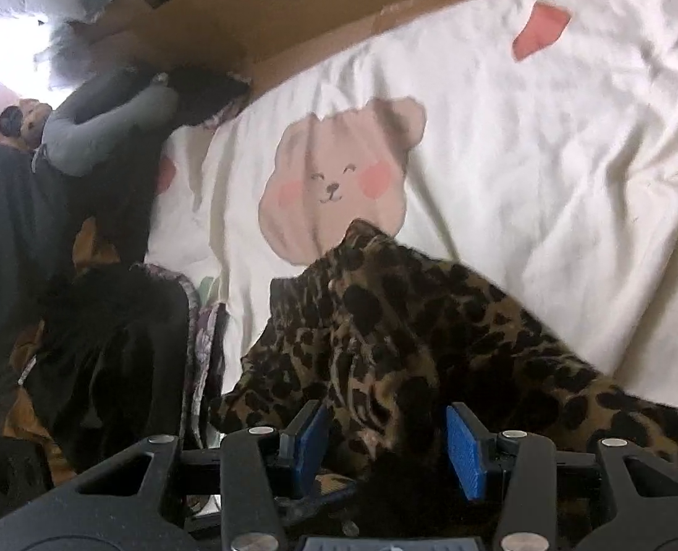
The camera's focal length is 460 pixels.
true distance the spot at pixel column 108, row 72 to the spot at pixel column 347, row 83: 59.1 cm
the spot at pixel column 542, row 252 → the spot at pixel column 523, row 175 length: 6.5 cm
deeper object, the spot at pixel column 523, row 175 vs the spot at pixel column 176, row 62: the spot at pixel column 176, row 62
straight-line distance the spot at pixel column 573, row 158 to the spot at pixel column 368, row 205: 17.8 cm
depth to the spot at pixel column 573, row 158: 28.2 cm
far object the spot at pixel column 347, row 83 vs the spot at pixel column 368, row 205: the spot at pixel column 347, row 83
the spot at pixel column 542, row 252 depth estimate: 27.6 cm
the spot at pixel column 108, row 72 camera distance: 77.7 cm
